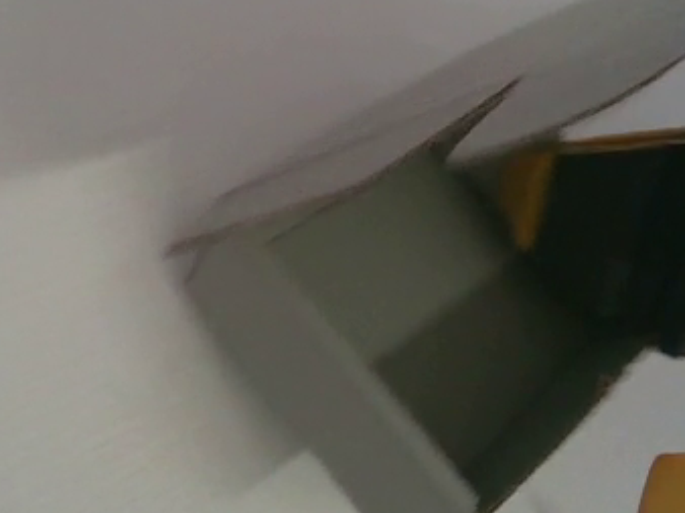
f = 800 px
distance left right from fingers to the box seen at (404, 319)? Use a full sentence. Lining my fingers up with the box seen at (404, 319) takes a sideways move of 5.5 cm to the right.
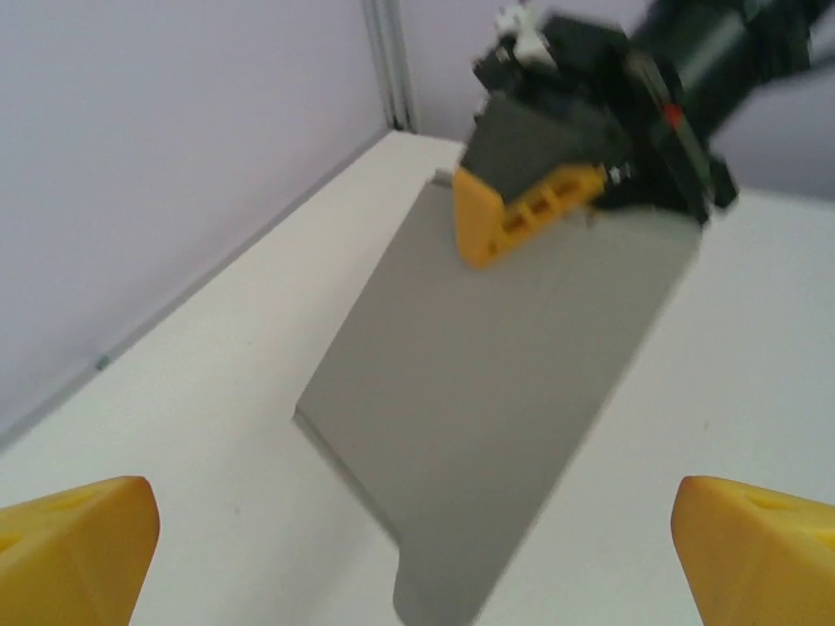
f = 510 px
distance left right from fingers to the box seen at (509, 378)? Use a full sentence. Lining my fingers up with the box seen at (509, 378) takes a sideways move of 3.2 cm to the right.
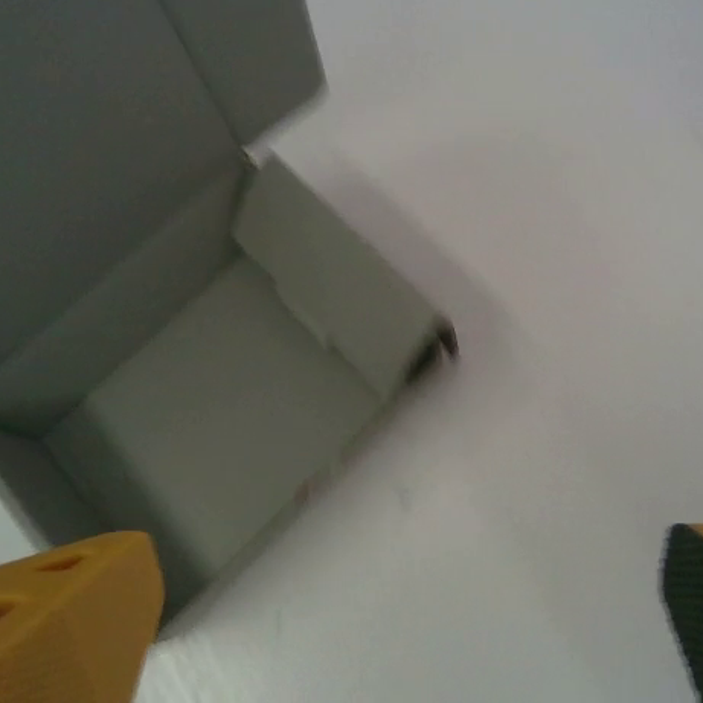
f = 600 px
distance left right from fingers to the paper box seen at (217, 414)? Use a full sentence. Lining my fingers up with the paper box seen at (217, 414) takes a sideways move of 8.1 cm to the left.
